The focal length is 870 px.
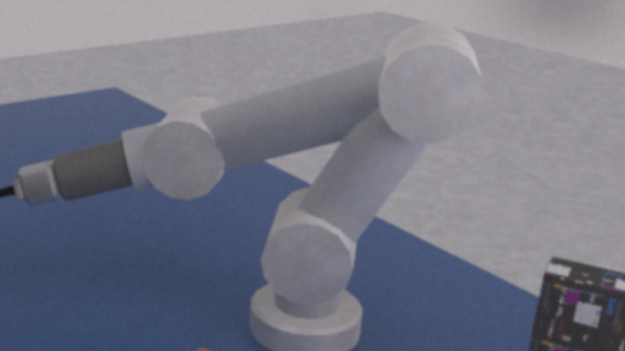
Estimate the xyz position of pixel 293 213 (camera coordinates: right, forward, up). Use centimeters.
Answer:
(-1.8, 85.6, -3.7)

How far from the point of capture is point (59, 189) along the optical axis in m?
0.91

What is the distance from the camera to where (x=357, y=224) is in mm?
843

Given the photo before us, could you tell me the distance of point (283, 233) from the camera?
0.83 metres

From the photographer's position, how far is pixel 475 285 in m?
1.05

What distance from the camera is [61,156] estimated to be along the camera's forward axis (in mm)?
915

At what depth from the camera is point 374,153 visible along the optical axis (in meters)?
0.81

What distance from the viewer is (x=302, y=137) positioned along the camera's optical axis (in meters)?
0.85

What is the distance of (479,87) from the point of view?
0.76 meters

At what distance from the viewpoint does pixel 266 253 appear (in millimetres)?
839
